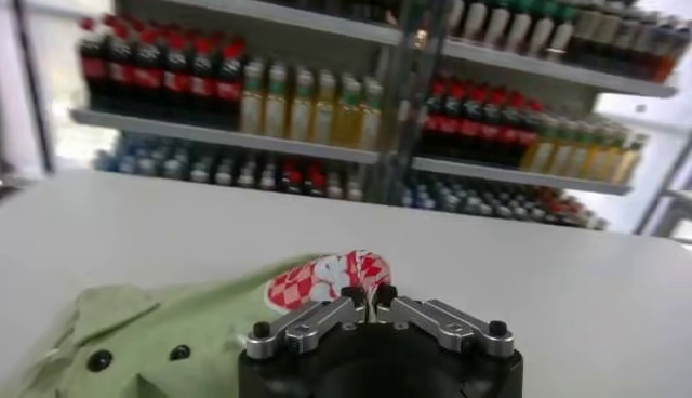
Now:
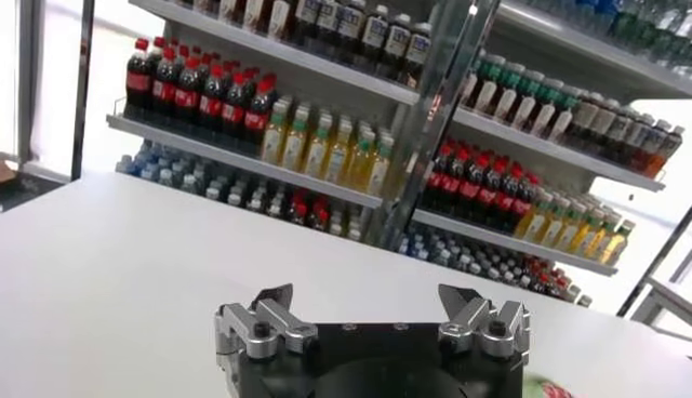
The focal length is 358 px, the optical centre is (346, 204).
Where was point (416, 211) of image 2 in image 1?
[416, 159]
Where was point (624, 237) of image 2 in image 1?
[637, 152]
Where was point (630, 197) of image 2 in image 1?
[640, 108]
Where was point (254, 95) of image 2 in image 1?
[222, 62]
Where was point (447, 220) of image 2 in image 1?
[449, 163]
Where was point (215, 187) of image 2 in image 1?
[200, 169]
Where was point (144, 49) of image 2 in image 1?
[92, 30]
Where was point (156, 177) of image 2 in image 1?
[136, 169]
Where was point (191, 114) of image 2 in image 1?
[159, 94]
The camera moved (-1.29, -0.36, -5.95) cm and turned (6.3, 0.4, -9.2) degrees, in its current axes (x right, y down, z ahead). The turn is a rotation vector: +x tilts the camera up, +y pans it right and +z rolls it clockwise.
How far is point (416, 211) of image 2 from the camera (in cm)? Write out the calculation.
Match in image 1: (416, 159)
Lens distortion: small
With the camera's turn undone = (416, 159) rotated by (-6.3, -0.4, 9.2) degrees = (416, 210)
Parallax in y = 210 - 211 = -1 px, too small to triangulate
Estimated depth ≈ 122.0 cm
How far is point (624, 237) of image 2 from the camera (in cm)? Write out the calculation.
Match in image 1: (637, 152)
Lens distortion: small
With the camera's turn undone = (637, 152) rotated by (-6.3, -0.4, 9.2) degrees = (633, 238)
Parallax in x = 633 - 624 = 9 px, too small to triangulate
Estimated depth ≈ 133.6 cm
